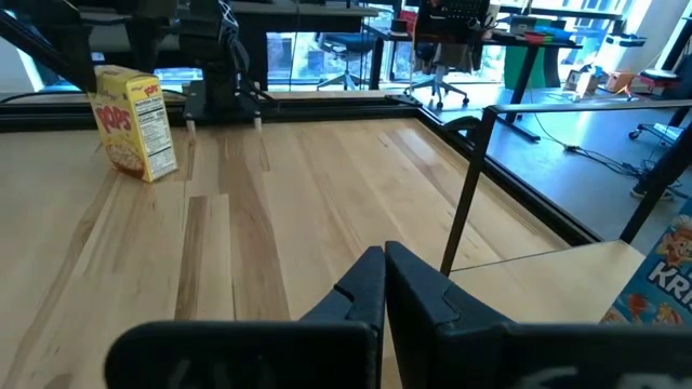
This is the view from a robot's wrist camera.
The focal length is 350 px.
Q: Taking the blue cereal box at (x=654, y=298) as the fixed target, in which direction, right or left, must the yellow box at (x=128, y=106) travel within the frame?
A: Right.
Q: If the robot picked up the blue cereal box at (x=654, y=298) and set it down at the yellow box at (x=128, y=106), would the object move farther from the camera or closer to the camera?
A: Farther.
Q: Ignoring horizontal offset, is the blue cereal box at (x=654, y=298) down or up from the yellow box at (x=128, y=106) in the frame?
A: Down.
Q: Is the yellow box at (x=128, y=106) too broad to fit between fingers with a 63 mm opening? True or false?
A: True.
